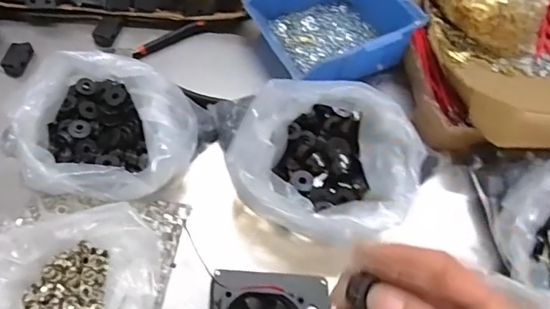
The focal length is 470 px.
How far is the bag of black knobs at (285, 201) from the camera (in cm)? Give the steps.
Endpoints: (224, 153), (427, 153)
Physical span ≈ 16.0 cm
Apparent span = 427 - 224 = 203 px
Depth = focal length × physical span / apparent span = 470 × 16.0 / 203 = 37.0 cm
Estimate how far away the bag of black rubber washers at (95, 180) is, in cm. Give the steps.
Endpoints: (3, 133), (198, 133)
Physical span ≈ 16.1 cm
Apparent span = 198 - 3 = 195 px
Depth = focal length × physical span / apparent span = 470 × 16.1 / 195 = 38.8 cm
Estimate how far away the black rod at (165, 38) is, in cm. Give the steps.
Endpoints: (131, 55), (206, 23)
Physical span ≈ 8.7 cm
Apparent span = √((206 - 131)² + (55 - 23)²) = 82 px
Depth = focal length × physical span / apparent span = 470 × 8.7 / 82 = 49.9 cm
